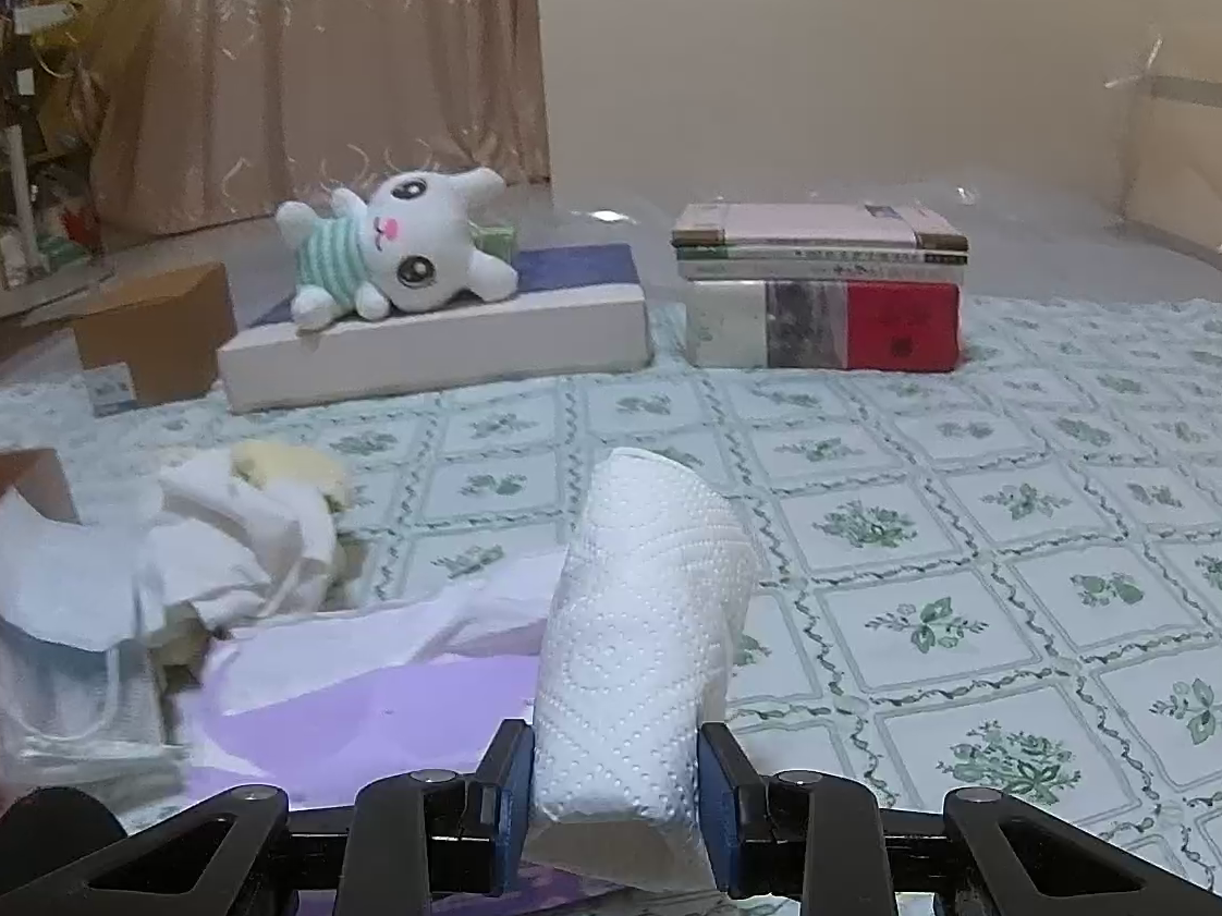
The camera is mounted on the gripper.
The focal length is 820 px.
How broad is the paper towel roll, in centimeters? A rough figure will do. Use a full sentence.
The paper towel roll measures 3 cm across.
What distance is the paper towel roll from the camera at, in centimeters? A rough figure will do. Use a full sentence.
Judging by eye, the paper towel roll is 15 cm from the camera.
